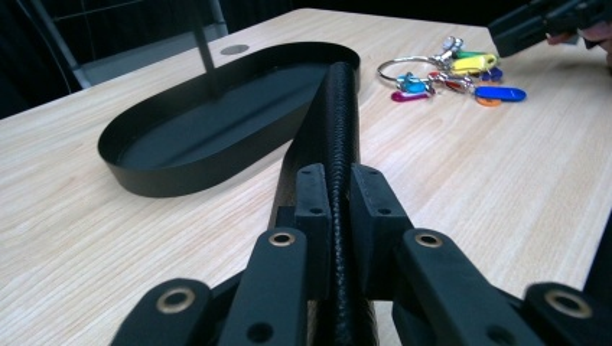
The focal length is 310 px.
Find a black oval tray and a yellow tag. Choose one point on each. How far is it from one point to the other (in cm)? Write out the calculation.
Black oval tray: at (202, 129), depth ~ 33.6 cm
Yellow tag: at (477, 64), depth ~ 35.0 cm
Offset in the image plane ~ 31.2 cm
Depth offset = 35.0 - 33.6 = 1.4 cm
Straight-line distance = sqrt(offset in the image plane**2 + depth offset**2) = sqrt(31.2**2 + 1.4**2) = 31.2 cm
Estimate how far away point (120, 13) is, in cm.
160.6
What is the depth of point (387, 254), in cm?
7.9
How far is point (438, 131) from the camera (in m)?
0.285
